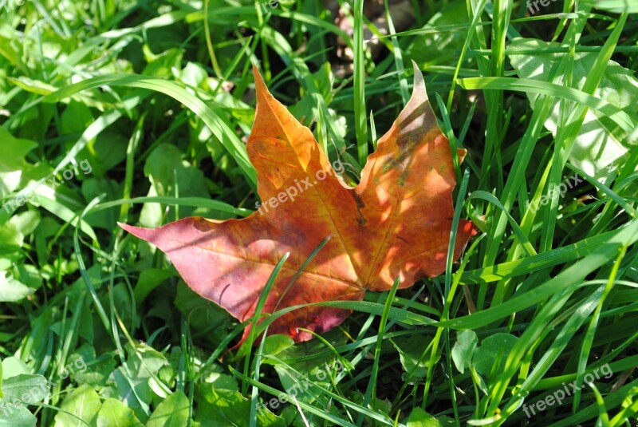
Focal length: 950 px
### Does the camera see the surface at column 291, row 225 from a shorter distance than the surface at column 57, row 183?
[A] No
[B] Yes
[B] Yes

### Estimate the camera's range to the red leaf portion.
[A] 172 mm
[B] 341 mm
[B] 341 mm

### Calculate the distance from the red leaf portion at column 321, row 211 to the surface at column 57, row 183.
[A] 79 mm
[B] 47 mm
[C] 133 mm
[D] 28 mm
[C] 133 mm

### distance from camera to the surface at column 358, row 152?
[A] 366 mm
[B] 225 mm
[A] 366 mm

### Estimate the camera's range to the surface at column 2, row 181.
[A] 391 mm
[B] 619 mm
[A] 391 mm

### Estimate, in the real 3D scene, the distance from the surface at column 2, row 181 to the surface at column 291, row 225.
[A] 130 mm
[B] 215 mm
[A] 130 mm

